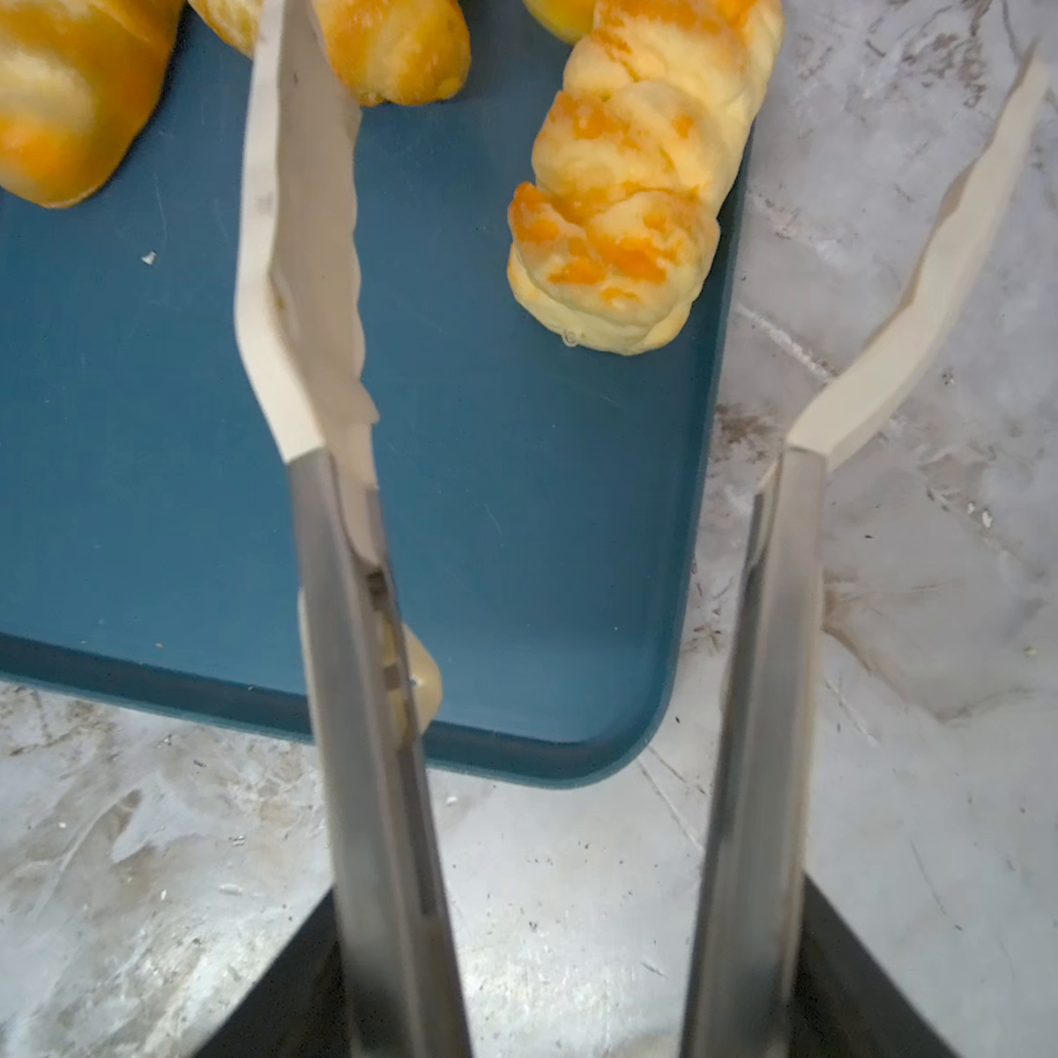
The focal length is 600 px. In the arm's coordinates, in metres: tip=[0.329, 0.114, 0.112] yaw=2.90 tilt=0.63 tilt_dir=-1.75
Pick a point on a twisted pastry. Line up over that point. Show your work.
Twisted pastry: pixel (665, 78)
Spot straight below the gripper: (581, 746)
Offset right in the image: about 0.026 m
Offset up in the image: about 0.177 m
Image right, in the arm's axes = (cos(yaw), sin(yaw)) = (cos(2.90), sin(2.90)) = (-0.971, 0.239)
Image up, in the arm's axes = (-sin(yaw), cos(yaw)) = (-0.239, -0.971)
Move = offset right * image right + offset up * image up = 0.026 * (-0.971, 0.239) + 0.177 * (-0.239, -0.971) = (-0.068, -0.166) m
Target = tip + move = (0.329, 0.114) + (-0.068, -0.166) = (0.261, -0.052) m
Length of the move = sqrt((-0.068)^2 + (-0.166)^2) = 0.179 m
Lined up to begin with (within 0.02 m)? 0.179 >= 0.02, so no
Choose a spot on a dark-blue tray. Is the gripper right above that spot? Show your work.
Dark-blue tray: pixel (70, 548)
Spot straight below the gripper: (581, 746)
Offset right in the image: about -0.171 m
Offset up in the image: about 0.060 m
Image right, in the arm's axes = (cos(yaw), sin(yaw)) = (cos(2.90), sin(2.90)) = (-0.971, 0.239)
Image up, in the arm's axes = (-sin(yaw), cos(yaw)) = (-0.239, -0.971)
Move = offset right * image right + offset up * image up = -0.171 * (-0.971, 0.239) + 0.060 * (-0.239, -0.971) = (0.152, -0.099) m
Target = tip + move = (0.329, 0.114) + (0.152, -0.099) = (0.481, 0.015) m
Length of the move = sqrt(0.152^2 + (-0.099)^2) = 0.181 m
Lined up (within 0.02 m)? 0.181 >= 0.02, so no
